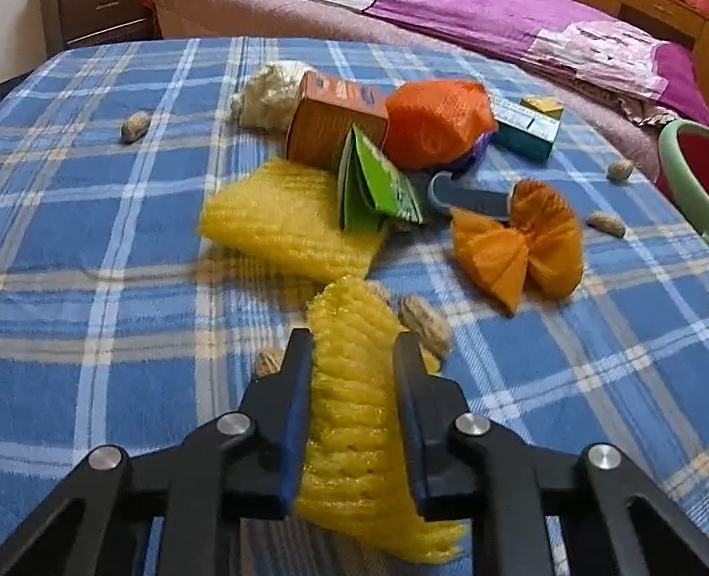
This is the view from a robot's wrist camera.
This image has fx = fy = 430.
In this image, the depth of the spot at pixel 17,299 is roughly 154 millimeters.
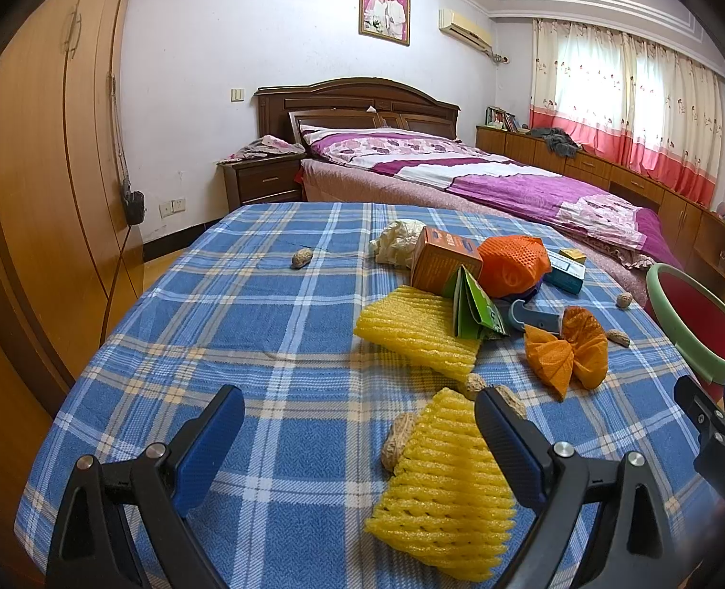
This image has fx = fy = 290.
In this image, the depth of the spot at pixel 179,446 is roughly 64 millimeters.
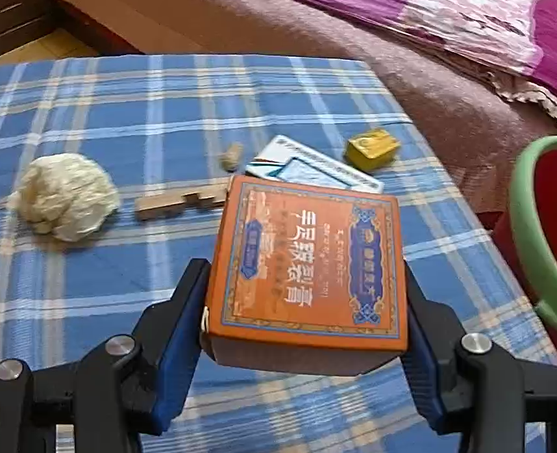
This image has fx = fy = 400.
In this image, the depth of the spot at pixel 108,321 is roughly 207 millimeters.
